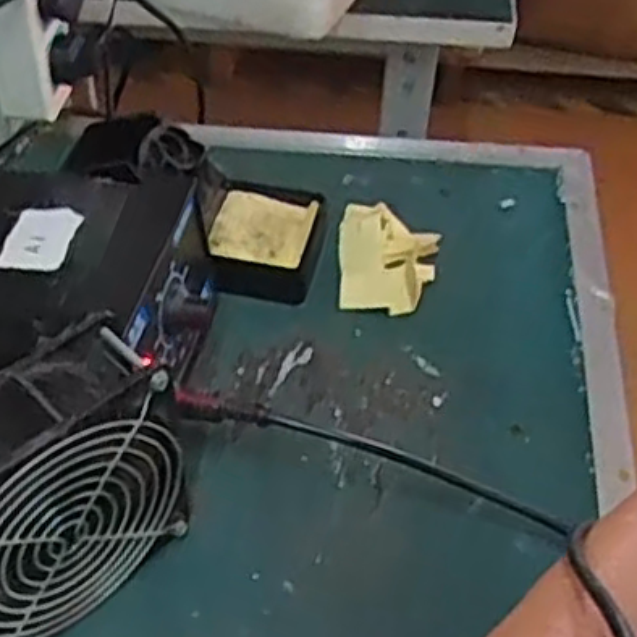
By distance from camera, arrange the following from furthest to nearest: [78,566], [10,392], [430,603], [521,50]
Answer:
[521,50] > [430,603] > [78,566] > [10,392]

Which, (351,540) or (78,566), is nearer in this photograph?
(78,566)

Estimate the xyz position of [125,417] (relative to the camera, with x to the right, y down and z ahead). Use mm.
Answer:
(-73, 38, 363)

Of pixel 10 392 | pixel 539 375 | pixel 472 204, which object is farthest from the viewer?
pixel 472 204

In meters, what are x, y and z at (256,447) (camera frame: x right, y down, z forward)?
(-0.031, 0.063, 0.477)

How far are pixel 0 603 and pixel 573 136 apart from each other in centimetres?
183.1

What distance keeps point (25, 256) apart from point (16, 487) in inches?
5.72

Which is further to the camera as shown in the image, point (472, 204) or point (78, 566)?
point (472, 204)

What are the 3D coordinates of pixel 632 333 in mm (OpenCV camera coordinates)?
(503, 26, 1622)

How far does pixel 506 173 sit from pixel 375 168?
0.083 m

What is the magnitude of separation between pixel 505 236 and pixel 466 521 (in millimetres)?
210

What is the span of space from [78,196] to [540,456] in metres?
0.261

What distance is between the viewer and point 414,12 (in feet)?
2.492

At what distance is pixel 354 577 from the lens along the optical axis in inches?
17.31

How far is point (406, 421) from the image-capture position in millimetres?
499

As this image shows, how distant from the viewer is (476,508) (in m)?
0.454

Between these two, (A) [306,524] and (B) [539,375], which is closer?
(A) [306,524]

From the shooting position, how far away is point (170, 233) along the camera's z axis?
18.54 inches

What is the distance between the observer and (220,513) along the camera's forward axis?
450mm

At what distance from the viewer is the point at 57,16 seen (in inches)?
22.02

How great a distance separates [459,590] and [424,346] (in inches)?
5.64

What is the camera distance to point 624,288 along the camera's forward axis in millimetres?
1773

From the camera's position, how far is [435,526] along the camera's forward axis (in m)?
0.456
